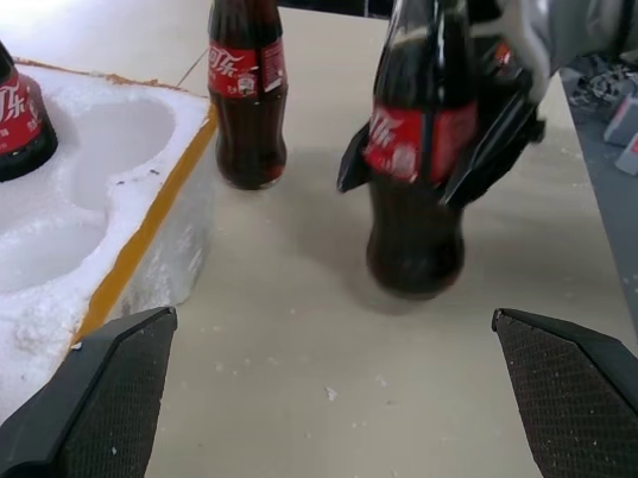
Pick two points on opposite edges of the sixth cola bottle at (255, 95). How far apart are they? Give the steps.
Actual span ~ 5.1 cm
Edges: (210, 95), (286, 95)
Span in pixels = 286 - 210 = 76 px
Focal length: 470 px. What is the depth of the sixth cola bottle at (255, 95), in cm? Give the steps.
Depth = focal length * actual span / span in pixels = 470 * 5.1 / 76 = 31.5 cm
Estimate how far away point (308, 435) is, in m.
0.237
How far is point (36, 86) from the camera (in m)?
0.262
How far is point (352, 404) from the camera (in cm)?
24.9
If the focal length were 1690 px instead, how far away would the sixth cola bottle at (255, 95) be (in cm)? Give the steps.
Depth = focal length * actual span / span in pixels = 1690 * 5.1 / 76 = 113.4 cm
